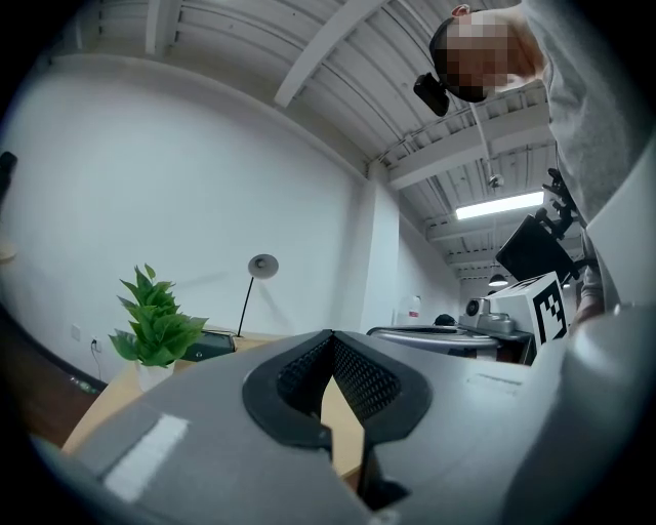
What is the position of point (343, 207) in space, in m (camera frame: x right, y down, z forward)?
(0.136, -0.542, 1.545)

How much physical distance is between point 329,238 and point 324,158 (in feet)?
2.885

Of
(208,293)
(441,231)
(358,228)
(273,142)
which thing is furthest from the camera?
(441,231)

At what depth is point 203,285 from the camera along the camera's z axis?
0.781 metres

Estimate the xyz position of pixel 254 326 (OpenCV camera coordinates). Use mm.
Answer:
(-513, 451, 935)

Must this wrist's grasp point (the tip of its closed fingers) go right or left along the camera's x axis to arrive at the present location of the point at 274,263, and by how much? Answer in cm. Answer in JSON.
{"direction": "left", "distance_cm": 26.7}

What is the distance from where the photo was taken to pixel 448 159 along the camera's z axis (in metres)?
1.162

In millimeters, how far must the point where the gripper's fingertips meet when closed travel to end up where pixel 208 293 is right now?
1034

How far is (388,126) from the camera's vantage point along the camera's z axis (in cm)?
130.5

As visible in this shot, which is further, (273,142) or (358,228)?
(358,228)

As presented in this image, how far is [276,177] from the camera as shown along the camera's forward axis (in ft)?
3.702

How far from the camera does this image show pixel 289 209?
118.0 cm

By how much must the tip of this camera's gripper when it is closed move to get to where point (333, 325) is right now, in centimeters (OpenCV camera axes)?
(1.8, 53.7, 121.5)

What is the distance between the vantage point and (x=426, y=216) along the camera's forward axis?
2.634 m

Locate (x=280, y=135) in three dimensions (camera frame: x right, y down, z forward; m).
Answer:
(-0.466, -1.151, 1.167)

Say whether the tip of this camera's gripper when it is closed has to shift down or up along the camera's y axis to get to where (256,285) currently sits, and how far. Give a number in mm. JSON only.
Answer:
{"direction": "down", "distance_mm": 120}

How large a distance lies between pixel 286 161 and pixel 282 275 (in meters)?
0.980

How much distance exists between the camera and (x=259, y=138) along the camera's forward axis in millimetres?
1047

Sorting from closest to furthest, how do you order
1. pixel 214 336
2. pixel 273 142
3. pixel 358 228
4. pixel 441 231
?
pixel 214 336 → pixel 273 142 → pixel 358 228 → pixel 441 231

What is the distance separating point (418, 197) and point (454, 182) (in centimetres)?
61.5

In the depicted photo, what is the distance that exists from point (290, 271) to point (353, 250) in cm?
69.9

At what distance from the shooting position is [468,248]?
3228mm

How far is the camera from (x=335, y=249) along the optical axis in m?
1.424

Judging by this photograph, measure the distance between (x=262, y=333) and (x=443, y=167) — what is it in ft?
7.364

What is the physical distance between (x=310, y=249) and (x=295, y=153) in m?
0.921

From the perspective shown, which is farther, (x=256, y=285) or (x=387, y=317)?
(x=387, y=317)
